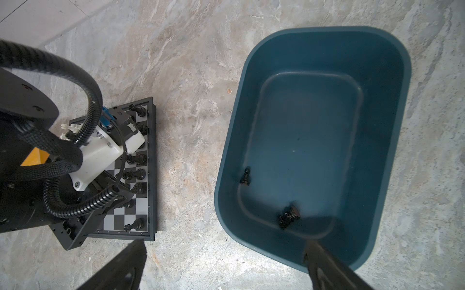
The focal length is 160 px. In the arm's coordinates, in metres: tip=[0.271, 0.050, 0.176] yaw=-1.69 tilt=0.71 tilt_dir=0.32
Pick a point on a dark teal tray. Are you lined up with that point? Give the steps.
Dark teal tray: at (313, 130)
Spot straight below the gripper: (259, 208)
Offset right in the image ~ 0.081 m
Offset up in the image ~ 0.105 m
Image right, in the arm's axes = (cos(yaw), sin(yaw)) = (cos(-1.69), sin(-1.69)) = (-0.119, -0.993)
Image up, in the arm's axes = (-sin(yaw), cos(yaw)) = (0.993, -0.119)
Move = offset right * image right + offset up * image up = 0.081 * (-0.119, -0.993) + 0.105 * (0.993, -0.119) = (0.095, -0.093) m
Target = tip + move = (0.271, 0.050) + (0.095, -0.093) = (0.366, -0.043) m
Length of the move = sqrt(0.095**2 + (-0.093)**2) = 0.133 m
Lined up (within 0.02 m)? 0.133 >= 0.02, so no
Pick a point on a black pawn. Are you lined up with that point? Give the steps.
Black pawn: at (141, 111)
Spot straight below the gripper: (259, 208)
Offset right in the image ~ -0.210 m
Offset up in the image ~ 0.164 m
Image right, in the arm's axes = (cos(yaw), sin(yaw)) = (cos(-1.69), sin(-1.69)) = (-0.119, -0.993)
Image up, in the arm's axes = (-sin(yaw), cos(yaw)) = (0.993, -0.119)
Move = offset right * image right + offset up * image up = -0.210 * (-0.119, -0.993) + 0.164 * (0.993, -0.119) = (0.188, 0.189) m
Target = tip + move = (0.271, 0.050) + (0.188, 0.189) = (0.459, 0.239) m
Length of the move = sqrt(0.188**2 + 0.189**2) = 0.267 m
Lined up (within 0.02 m)? 0.267 >= 0.02, so no
